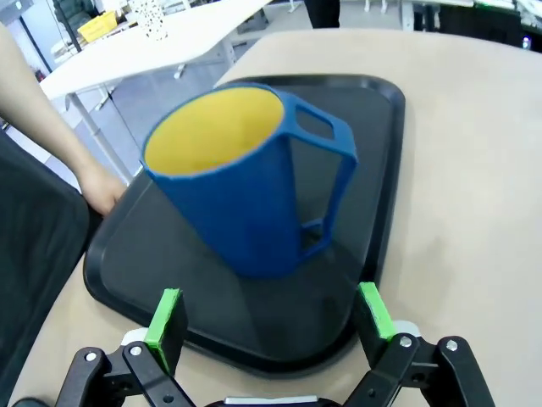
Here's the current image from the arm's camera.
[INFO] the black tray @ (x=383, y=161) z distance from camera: 264 mm
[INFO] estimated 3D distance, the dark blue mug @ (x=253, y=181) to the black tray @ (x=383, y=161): 173 mm
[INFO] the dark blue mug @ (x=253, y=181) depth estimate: 134 mm
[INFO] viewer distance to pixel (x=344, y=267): 210 mm
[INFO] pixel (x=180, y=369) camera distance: 192 mm
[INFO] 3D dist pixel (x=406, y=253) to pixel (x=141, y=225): 241 mm
